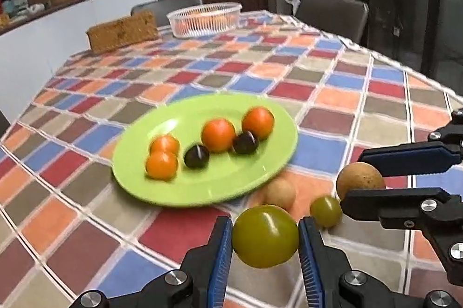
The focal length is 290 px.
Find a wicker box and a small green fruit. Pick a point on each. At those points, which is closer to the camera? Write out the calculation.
Wicker box: pixel (122, 31), depth ≈ 83.6 cm
Small green fruit: pixel (325, 210), depth ≈ 22.6 cm
Depths: 22.6 < 83.6
Closer: small green fruit
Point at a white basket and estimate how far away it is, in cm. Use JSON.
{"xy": [204, 18], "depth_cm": 84.0}
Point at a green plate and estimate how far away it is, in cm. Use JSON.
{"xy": [194, 190], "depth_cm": 26.5}
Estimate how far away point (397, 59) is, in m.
1.66
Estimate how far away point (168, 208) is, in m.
0.26
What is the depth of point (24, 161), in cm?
34.3
